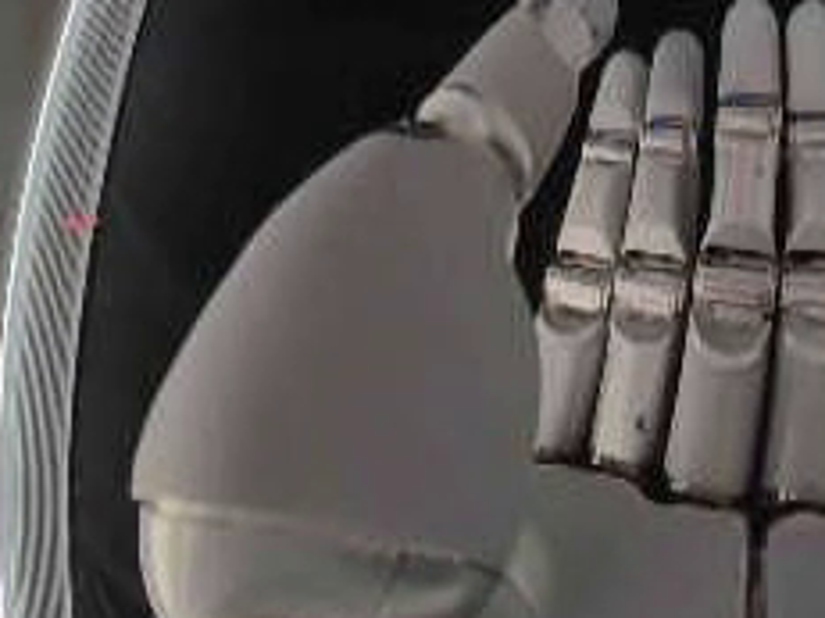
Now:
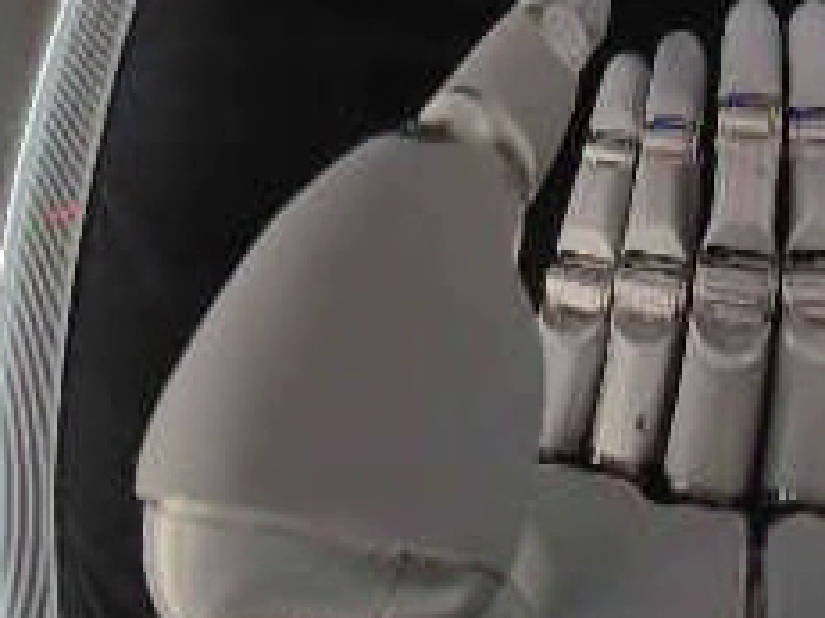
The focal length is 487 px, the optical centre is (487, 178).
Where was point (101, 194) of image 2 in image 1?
[111, 200]
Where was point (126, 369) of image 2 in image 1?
[136, 375]
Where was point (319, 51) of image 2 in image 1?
[326, 55]
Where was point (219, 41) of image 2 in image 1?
[226, 46]
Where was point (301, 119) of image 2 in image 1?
[309, 124]
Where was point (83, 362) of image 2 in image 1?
[94, 368]
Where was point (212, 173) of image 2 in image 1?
[220, 178]
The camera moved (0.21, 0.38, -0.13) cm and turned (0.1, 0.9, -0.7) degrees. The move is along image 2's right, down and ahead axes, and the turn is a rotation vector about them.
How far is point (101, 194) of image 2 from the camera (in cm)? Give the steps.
In image 1: (111, 200)
Lens distortion: too large to triangulate
Estimated depth: about 116.8 cm
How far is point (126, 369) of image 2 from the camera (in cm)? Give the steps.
In image 1: (136, 375)
Lens distortion: too large to triangulate
Estimated depth: about 97.7 cm
